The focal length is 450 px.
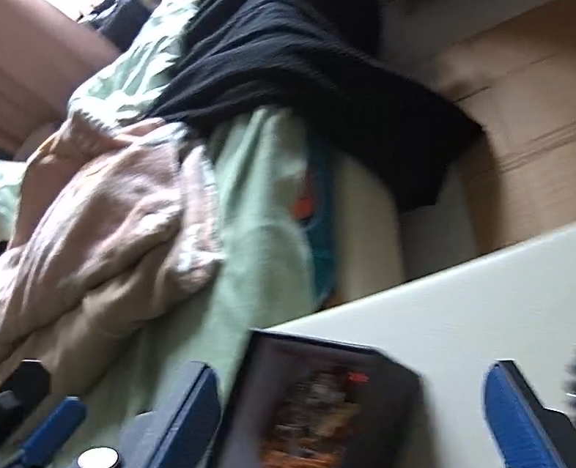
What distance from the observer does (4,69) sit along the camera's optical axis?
1609 millimetres

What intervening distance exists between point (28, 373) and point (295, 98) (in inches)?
21.51

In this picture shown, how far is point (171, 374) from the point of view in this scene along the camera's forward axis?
1.444ft

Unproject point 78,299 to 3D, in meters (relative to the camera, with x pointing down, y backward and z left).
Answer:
(0.079, -0.523, 0.266)

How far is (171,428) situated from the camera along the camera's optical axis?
0.288ft

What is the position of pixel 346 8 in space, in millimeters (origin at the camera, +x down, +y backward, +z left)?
(-529, -957, -124)

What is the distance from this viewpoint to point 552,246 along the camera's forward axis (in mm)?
238

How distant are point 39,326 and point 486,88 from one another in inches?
40.37

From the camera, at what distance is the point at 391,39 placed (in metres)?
1.327

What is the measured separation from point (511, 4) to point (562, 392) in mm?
1214

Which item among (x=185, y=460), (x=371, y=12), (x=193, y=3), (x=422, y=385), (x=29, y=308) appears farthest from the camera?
(x=193, y=3)

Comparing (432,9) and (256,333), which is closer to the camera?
(256,333)

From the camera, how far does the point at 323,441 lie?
254mm

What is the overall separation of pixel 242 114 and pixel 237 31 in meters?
0.294

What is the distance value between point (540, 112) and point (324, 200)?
53.6 centimetres

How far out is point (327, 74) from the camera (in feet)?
2.234

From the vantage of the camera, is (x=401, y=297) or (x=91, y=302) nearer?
(x=401, y=297)

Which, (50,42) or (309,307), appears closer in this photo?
(309,307)

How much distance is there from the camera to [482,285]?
260 mm

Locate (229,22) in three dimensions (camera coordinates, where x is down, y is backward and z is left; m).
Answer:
(-0.482, -0.948, 0.146)

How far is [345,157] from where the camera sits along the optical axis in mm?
729

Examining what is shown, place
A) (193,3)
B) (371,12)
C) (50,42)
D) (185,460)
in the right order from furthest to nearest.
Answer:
(50,42), (193,3), (371,12), (185,460)

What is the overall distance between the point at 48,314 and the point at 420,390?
1.703ft
